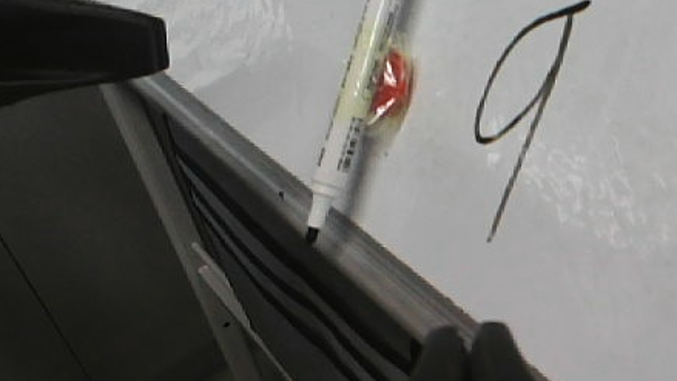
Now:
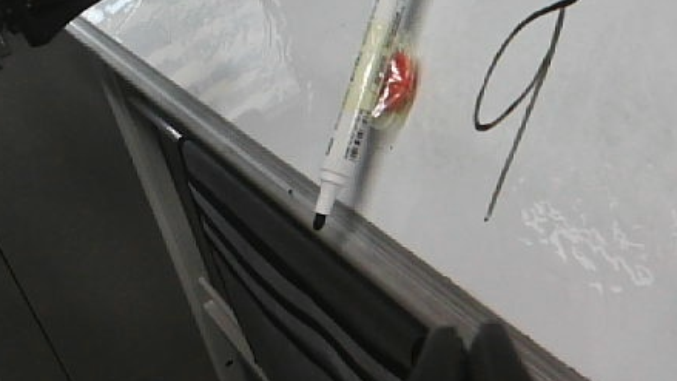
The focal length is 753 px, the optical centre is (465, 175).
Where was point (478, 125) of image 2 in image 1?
[479, 138]
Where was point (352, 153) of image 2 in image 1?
[345, 164]
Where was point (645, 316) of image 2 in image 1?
[662, 359]
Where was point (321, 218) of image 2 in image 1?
[314, 232]
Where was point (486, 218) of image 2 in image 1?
[489, 238]
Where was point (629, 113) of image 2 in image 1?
[644, 136]
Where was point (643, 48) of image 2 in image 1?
[659, 65]
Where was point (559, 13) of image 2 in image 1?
[566, 20]
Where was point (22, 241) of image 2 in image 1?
[8, 208]
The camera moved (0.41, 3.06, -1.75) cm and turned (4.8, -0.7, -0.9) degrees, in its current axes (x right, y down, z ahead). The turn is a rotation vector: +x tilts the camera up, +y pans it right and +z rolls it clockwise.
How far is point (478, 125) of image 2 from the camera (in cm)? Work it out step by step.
Same point in image 1: (479, 138)
Lens distortion: small
With the camera's turn undone = (479, 138) rotated by (-4.8, 0.7, 0.9) degrees = (488, 201)
Disparity in y = 201 - 125 = 76 px
Pixels from centre = 201 - 175 = 26 px
Depth = (focal length * move down - pixels from centre * move ahead) / disparity = (753 * 3.06 - 26 * (-1.75)) / 76 = (2304.18 - (-45.5)) / 76 = 2349.68 / 76 = 30.9 cm
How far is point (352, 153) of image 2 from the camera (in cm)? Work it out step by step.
Same point in image 1: (345, 164)
Lens distortion: small
With the camera's turn undone = (345, 164) rotated by (-4.8, 0.7, 0.9) degrees = (354, 225)
Disparity in y = 225 - 153 = 72 px
Pixels from centre = 225 - 175 = 50 px
Depth = (focal length * move down - pixels from centre * move ahead) / disparity = (753 * 3.06 - 50 * (-1.75)) / 72 = (2304.18 - (-87.5)) / 72 = 2391.68 / 72 = 33.2 cm
